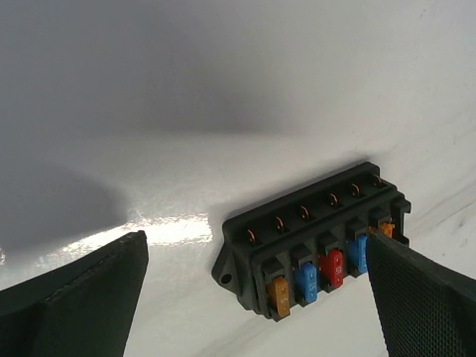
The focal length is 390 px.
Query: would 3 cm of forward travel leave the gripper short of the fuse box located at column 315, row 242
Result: no
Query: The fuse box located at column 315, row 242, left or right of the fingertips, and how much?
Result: The sideways correction needed to align the end effector with the fuse box located at column 315, row 242 is 3.4 cm to the right.
